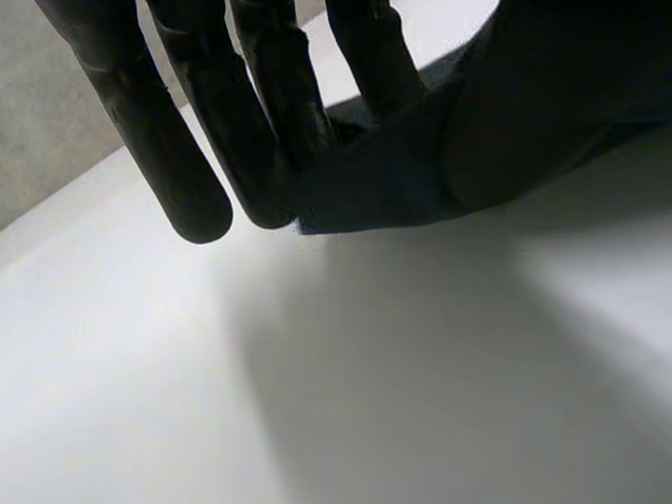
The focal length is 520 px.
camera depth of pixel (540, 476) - 11 cm
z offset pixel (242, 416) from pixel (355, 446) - 3 cm
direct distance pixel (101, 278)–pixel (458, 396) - 25 cm
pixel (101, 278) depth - 31 cm
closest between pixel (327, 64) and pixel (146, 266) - pixel (146, 266)
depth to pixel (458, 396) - 13 cm
